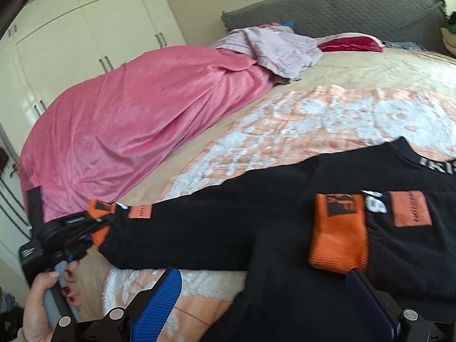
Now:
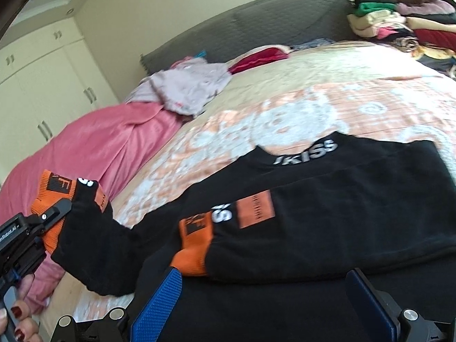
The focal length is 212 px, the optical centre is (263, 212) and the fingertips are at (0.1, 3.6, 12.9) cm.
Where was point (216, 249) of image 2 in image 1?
[378, 246]
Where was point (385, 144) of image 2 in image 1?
out of view
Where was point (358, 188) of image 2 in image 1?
out of view
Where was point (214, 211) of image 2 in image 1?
[367, 196]
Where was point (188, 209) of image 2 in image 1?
[320, 182]
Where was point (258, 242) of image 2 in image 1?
[419, 248]
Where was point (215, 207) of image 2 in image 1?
[366, 192]
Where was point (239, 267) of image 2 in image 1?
[409, 276]
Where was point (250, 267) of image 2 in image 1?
[417, 277]
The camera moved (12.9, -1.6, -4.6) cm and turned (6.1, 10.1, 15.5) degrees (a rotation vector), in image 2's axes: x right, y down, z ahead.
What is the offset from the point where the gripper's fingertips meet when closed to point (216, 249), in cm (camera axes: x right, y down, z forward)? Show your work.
Match in image 1: (378, 246)
Lens distortion: too large to triangulate
Depth ≈ 22.2 cm
Right of the camera ≈ -5.1 cm
Down from the camera ≈ 4.0 cm
Offset = (right, down, depth) − fingertips = (-5.1, 4.0, 22.2) − (0.1, 3.6, 12.9) = (-5.2, 0.4, 9.3) cm
Between the fingers? no
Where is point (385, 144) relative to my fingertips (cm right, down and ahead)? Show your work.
Match in image 1: out of view, so can't triangulate
Depth ≈ 25.3 cm
Right of the camera ≈ 17.3 cm
Down from the camera ≈ -9.5 cm
Offset = (right, down, depth) − fingertips = (17.3, -9.5, 25.3) − (0.1, 3.6, 12.9) = (17.2, -13.1, 12.4) cm
Between the fingers? no
